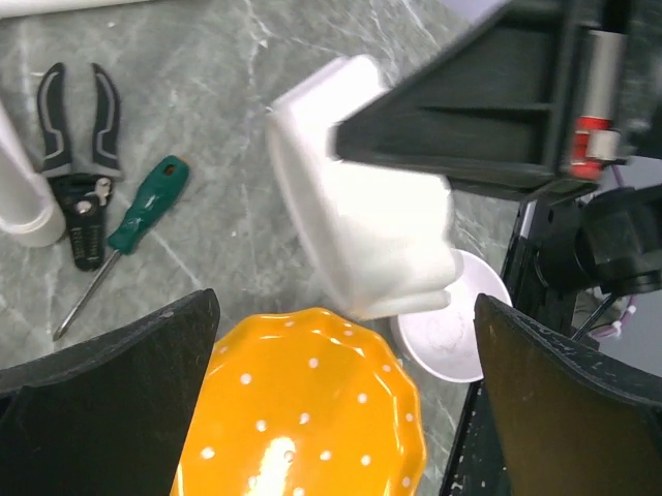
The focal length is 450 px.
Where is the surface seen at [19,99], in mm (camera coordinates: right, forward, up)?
(-245, 367, 117)

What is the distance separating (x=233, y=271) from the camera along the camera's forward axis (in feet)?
1.231

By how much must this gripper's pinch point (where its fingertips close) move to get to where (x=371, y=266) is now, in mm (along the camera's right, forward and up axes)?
(13, 37, 11)

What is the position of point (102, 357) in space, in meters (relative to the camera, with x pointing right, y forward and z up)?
(-0.045, 0.092, -0.022)

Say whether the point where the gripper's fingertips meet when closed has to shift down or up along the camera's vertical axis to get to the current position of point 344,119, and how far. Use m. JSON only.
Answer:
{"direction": "up", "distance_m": 0.068}

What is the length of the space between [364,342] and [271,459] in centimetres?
10.6

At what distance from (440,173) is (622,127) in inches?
2.41

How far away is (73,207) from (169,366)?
28.2cm

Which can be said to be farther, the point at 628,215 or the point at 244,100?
the point at 244,100

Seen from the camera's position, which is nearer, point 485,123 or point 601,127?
point 601,127

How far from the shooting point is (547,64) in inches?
6.04

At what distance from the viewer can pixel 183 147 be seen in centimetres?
39.4

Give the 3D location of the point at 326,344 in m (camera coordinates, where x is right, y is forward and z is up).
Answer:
(-0.003, 0.345, -0.074)

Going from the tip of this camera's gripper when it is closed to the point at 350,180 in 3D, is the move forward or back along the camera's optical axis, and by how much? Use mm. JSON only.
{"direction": "forward", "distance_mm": 26}

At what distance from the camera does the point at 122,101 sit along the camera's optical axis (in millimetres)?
390

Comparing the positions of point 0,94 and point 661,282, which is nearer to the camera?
point 661,282

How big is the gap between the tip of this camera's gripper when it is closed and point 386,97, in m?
0.079

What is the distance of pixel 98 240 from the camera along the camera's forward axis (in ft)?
1.133

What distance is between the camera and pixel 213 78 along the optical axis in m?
0.421

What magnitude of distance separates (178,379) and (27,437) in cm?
5.4

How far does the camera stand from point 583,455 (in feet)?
0.238

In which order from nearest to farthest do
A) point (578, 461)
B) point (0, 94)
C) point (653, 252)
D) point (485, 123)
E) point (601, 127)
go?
point (578, 461)
point (601, 127)
point (485, 123)
point (653, 252)
point (0, 94)

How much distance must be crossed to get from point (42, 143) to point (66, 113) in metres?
0.032

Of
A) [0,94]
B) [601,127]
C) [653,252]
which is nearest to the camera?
[601,127]

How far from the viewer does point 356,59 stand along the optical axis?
195mm

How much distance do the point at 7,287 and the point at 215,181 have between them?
0.549 feet

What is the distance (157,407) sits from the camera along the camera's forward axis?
110mm
